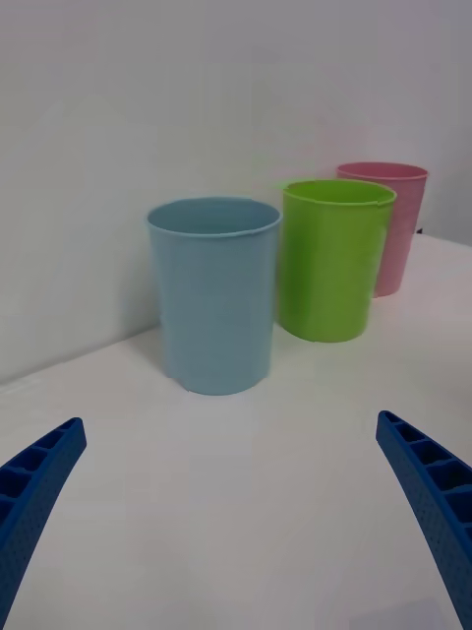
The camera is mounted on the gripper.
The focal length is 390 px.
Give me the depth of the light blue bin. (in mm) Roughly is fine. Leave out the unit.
431
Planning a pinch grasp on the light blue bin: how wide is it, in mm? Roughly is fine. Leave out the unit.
141
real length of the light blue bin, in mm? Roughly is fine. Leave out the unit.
267
